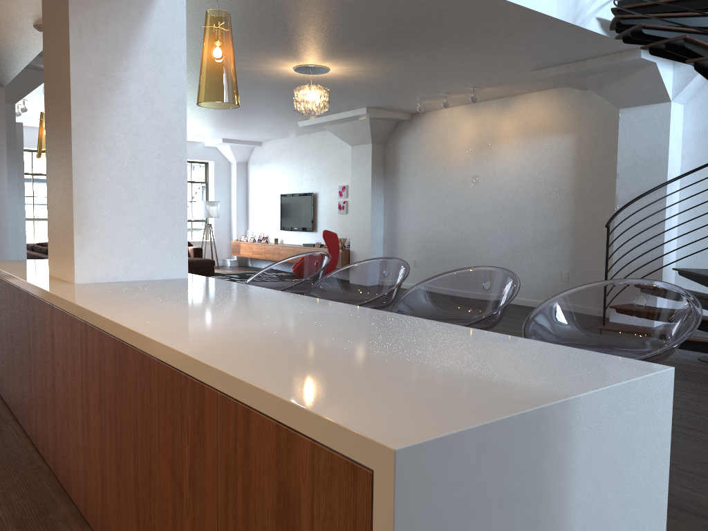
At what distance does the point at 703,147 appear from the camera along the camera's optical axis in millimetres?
6808

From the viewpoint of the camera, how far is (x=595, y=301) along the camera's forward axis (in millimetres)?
2139

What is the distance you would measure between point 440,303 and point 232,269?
1188 centimetres

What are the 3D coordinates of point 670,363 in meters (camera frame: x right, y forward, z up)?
(2.72, 5.28, -0.84)

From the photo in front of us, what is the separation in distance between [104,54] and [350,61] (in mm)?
4257

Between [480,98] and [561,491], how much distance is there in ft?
27.7

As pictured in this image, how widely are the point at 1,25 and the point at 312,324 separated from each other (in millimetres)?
3683

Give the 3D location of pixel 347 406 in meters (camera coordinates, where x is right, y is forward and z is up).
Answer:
(-0.01, 1.14, -0.26)

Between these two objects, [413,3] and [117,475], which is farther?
[413,3]

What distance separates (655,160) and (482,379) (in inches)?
259

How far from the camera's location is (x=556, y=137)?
8.26m

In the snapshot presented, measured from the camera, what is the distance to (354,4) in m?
5.12

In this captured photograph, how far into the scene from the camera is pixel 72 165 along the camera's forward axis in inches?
120

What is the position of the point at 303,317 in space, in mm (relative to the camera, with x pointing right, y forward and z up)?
(-175, 2139, -182)

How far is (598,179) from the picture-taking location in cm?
781

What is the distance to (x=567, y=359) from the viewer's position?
1.55 meters

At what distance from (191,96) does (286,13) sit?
13.8 feet

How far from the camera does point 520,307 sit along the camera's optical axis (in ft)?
28.2

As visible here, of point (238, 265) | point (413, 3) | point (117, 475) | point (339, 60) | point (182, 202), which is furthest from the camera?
point (238, 265)

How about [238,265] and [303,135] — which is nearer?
[303,135]

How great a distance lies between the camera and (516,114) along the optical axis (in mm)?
8763

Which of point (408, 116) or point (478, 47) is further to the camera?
point (408, 116)

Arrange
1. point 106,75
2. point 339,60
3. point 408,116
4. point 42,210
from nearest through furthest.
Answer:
point 106,75 < point 339,60 < point 408,116 < point 42,210
